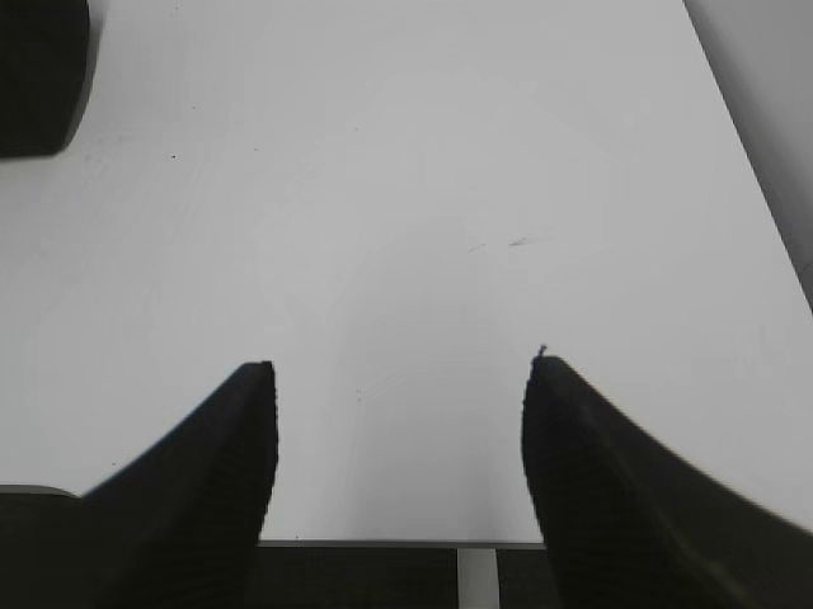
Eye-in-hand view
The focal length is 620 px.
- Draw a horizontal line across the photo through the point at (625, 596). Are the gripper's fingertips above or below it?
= above
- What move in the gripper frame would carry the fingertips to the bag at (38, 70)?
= left by 8.6 inches, then up by 1.2 inches, then forward by 12.4 inches
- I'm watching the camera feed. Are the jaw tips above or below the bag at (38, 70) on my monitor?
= below
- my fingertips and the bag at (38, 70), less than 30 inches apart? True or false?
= true
